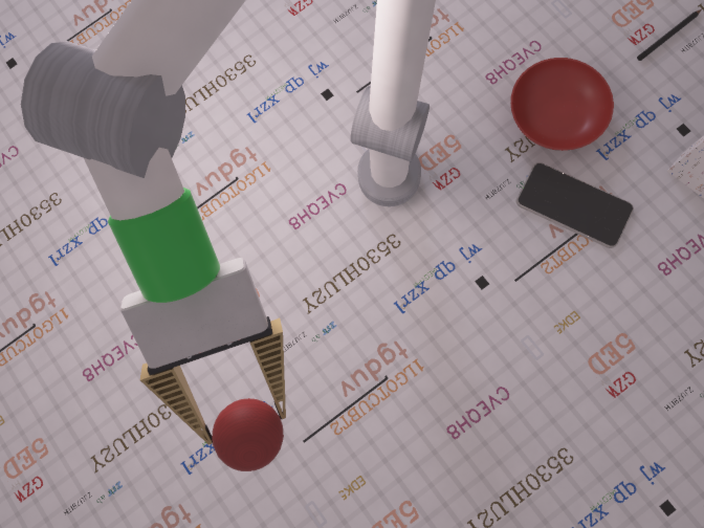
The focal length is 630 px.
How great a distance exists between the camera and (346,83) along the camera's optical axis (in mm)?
1026

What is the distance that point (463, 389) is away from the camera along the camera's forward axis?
0.92 meters

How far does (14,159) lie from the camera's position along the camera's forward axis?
1029 millimetres

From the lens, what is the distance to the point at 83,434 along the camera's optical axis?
0.93m

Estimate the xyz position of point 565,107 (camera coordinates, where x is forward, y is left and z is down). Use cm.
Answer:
(99.3, -33.1, -24.3)

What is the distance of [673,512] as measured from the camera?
86.8cm

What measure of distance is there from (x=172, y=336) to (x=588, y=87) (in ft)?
2.55

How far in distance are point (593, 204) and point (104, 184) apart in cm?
74.7

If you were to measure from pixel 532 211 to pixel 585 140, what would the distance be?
0.432 feet

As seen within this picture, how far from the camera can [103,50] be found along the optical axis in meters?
0.40

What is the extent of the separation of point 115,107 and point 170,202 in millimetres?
78

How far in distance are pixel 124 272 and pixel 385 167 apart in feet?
1.45

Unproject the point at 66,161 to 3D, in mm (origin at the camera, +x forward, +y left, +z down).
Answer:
(1023, 469, -168)

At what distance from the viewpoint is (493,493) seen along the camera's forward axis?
884 mm

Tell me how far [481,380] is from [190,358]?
20.67 inches

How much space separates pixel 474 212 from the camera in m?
0.97

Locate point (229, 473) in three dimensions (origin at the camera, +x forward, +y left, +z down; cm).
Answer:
(90.7, 17.6, 30.2)

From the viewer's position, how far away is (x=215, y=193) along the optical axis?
1.00m
